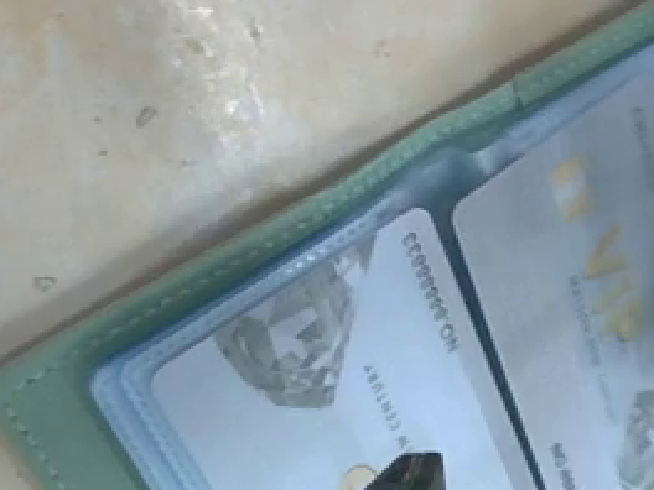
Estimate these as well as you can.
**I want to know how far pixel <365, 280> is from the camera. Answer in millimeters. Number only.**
182

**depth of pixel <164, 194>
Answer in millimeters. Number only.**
173

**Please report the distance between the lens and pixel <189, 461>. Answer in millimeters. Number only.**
174

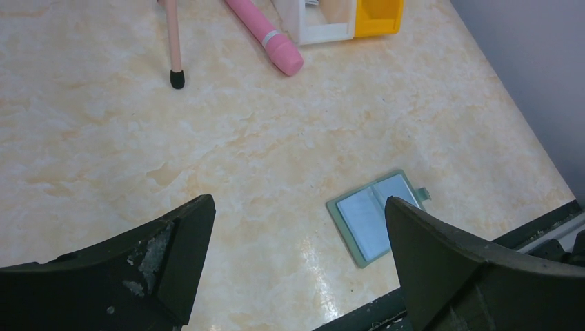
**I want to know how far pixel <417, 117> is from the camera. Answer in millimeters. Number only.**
574

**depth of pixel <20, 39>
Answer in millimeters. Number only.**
391

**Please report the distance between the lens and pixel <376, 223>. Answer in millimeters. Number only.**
447

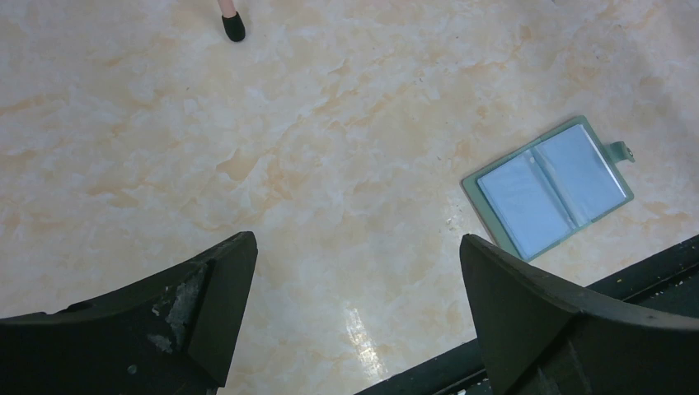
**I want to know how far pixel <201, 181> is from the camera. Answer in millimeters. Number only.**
347

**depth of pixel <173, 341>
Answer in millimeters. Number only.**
84

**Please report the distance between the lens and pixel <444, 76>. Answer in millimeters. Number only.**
385

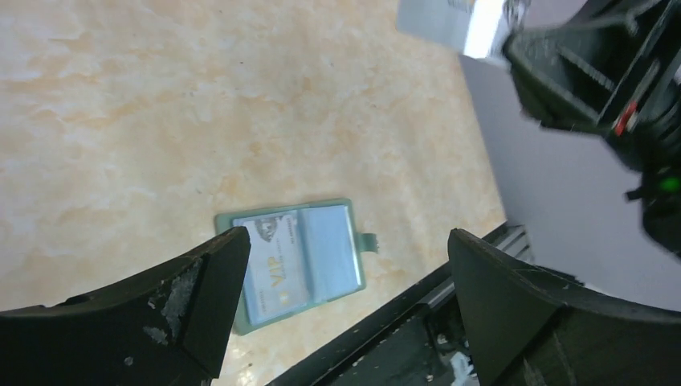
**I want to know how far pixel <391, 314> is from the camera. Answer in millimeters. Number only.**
428

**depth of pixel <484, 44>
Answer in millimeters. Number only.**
192

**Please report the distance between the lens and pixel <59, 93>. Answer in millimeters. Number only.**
242

